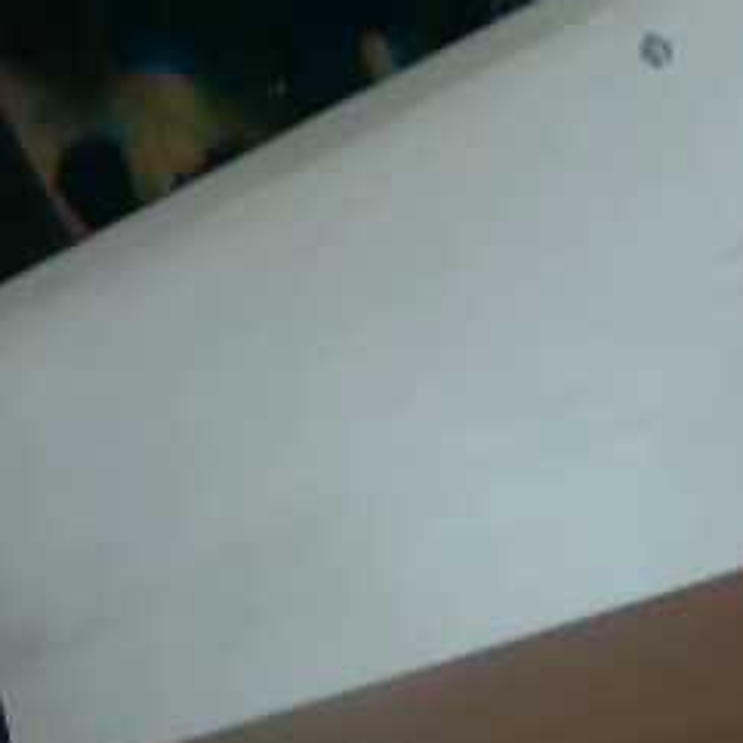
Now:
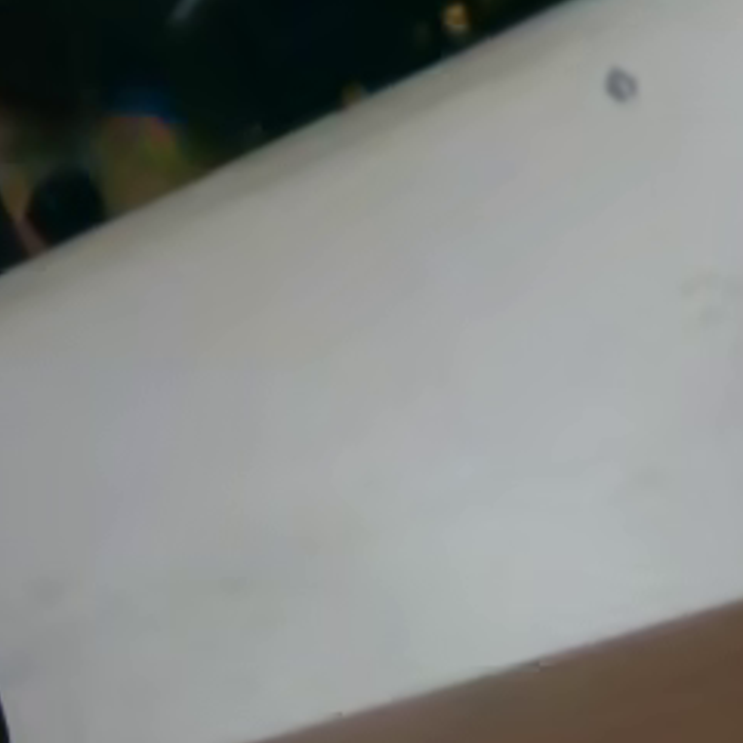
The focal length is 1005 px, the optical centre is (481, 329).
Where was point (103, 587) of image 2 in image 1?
[151, 549]
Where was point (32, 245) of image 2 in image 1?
[66, 217]
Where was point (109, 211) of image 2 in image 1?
[138, 190]
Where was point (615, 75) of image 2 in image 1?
[650, 40]
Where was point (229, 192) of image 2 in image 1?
[260, 162]
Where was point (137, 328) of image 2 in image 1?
[173, 298]
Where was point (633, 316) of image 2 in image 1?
[667, 277]
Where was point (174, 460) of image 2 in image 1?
[215, 427]
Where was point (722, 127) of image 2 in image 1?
out of view
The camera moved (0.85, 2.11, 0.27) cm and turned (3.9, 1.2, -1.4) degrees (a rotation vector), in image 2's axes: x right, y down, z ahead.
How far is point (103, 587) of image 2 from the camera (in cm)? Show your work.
In image 1: (151, 549)
Lens distortion: small
Corrected for the turn = (151, 549) rotated by (-3.9, -1.2, 1.4) degrees = (115, 615)
Shift in y = 615 − 587 = 28 px
Pixels from centre = 615 − 329 = 286 px
Depth = (focal length × move down − pixels from centre × move ahead) / shift = (1005 × 2.11 − 286 × 0.27) / 28 = (2120.55 − 77.22) / 28 = 2043.33 / 28 = 73.0 cm
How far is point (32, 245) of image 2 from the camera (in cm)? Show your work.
In image 1: (66, 217)
Lens distortion: small
Corrected for the turn = (66, 217) rotated by (-3.9, -1.2, 1.4) degrees = (46, 275)
Shift in y = 275 − 245 = 30 px
Pixels from centre = 275 − 329 = -54 px
Depth = (focal length × move down − pixels from centre × move ahead) / shift = (1005 × 2.11 − (-54) × 0.27) / 30 = (2120.55 − (-14.58)) / 30 = 2135.13 / 30 = 71.2 cm
